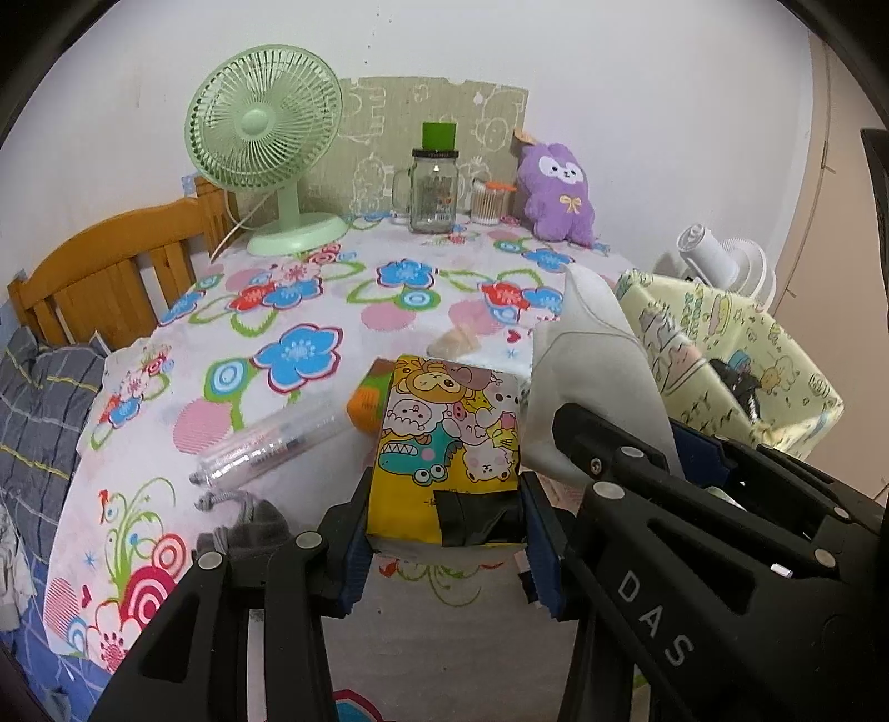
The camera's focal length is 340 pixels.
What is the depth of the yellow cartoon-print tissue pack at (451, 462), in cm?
11.3
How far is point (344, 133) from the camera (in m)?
0.47
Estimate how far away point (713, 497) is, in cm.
5.7
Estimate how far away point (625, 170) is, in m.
0.58
